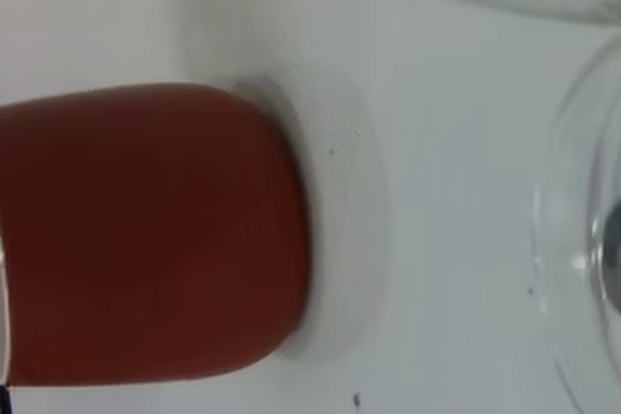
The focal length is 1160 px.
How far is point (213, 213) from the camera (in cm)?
33.6
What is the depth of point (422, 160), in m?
0.29
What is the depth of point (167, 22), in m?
0.45
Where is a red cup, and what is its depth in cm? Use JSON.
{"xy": [137, 217], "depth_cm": 32.4}
